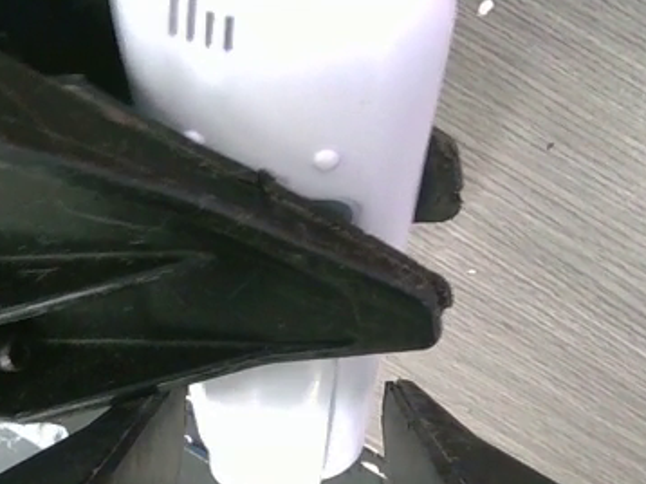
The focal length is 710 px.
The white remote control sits 8.1cm from the gripper's fingertips.
